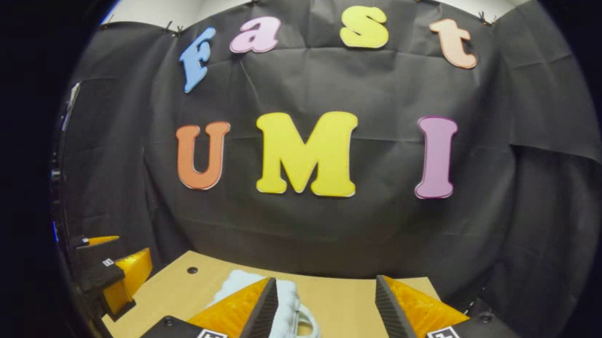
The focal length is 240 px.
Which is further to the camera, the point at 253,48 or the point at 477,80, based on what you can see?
the point at 253,48

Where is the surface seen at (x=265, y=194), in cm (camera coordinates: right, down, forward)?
(-13.6, 10.8, 89.9)

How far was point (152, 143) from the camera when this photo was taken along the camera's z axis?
1.096 m

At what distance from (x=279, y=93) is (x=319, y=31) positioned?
1.128 ft

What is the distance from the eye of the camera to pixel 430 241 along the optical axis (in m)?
0.781

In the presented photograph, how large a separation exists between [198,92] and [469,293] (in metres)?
1.683

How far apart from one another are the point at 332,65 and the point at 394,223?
2.305 ft

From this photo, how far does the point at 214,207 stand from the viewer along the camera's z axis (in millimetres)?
996

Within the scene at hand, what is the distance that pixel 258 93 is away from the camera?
2.952 ft

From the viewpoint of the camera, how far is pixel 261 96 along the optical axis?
0.898m

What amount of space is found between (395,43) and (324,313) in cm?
115.0

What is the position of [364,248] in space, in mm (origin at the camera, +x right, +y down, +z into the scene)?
(241, 334, 828)

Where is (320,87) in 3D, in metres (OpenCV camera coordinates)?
(0.066, -0.343, 0.830)

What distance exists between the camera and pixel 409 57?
761 millimetres

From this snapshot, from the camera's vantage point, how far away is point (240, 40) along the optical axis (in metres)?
0.917

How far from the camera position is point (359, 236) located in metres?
0.821

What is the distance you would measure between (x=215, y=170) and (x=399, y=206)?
75.9cm

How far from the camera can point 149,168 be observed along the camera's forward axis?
1.109m

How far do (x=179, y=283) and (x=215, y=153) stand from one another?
633mm

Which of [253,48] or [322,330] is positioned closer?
[322,330]
